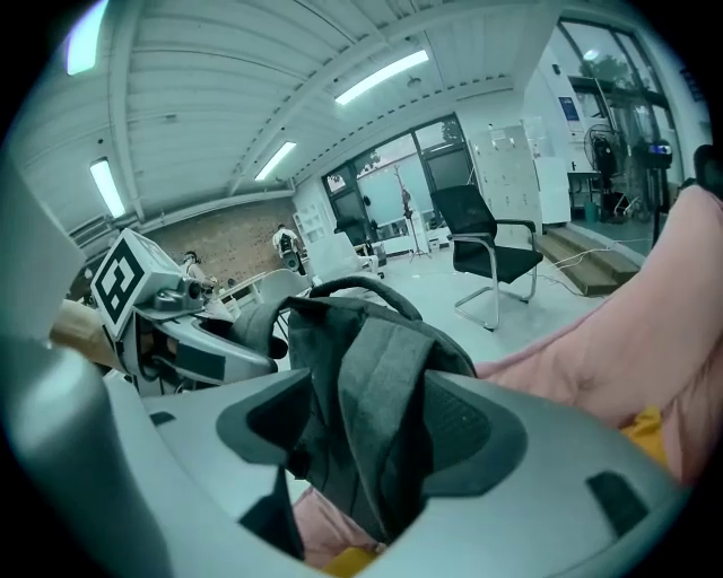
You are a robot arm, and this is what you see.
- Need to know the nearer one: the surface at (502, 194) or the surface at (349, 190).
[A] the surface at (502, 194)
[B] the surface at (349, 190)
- [A]
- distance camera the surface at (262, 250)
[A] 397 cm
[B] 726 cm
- [A]
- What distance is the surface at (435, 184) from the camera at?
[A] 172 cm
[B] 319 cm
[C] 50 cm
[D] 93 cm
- [B]
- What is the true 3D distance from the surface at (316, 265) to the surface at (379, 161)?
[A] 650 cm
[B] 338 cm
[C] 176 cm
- [B]
